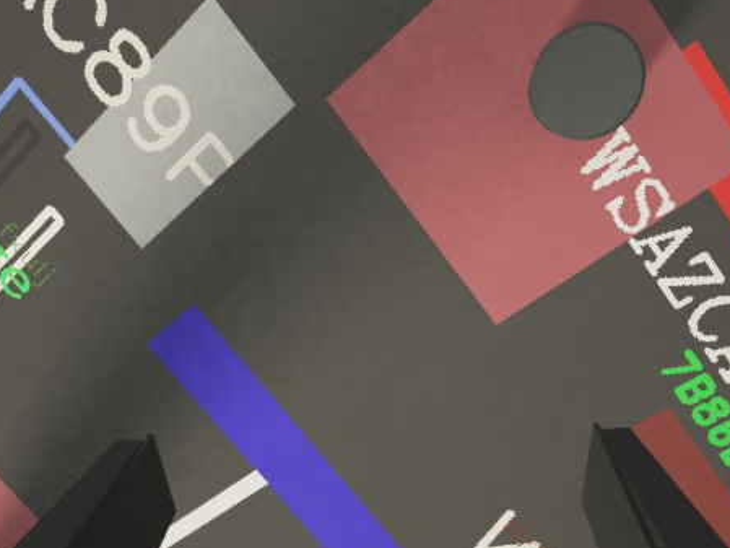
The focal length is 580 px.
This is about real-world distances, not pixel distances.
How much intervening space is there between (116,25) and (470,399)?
192 mm

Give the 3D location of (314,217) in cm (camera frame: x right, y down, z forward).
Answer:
(-1.9, -2.1, 22.2)

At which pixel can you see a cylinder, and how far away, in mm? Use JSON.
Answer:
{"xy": [587, 80], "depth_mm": 150}

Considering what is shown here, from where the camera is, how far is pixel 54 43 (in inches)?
9.11

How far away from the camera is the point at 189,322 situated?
248mm

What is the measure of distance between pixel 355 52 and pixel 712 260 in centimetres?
14.2

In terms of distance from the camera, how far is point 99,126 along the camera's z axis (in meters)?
0.235

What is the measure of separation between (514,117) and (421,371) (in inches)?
3.97

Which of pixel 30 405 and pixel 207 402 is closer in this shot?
pixel 207 402

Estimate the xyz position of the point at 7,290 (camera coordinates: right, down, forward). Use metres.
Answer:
(-0.158, 0.008, 0.268)

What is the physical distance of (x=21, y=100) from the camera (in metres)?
0.241

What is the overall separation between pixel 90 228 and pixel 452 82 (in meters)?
0.159

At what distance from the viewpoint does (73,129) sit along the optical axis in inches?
9.40

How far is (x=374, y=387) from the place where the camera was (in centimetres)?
23.4

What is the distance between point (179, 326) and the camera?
0.820 feet

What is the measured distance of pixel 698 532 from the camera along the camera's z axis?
0.209 ft
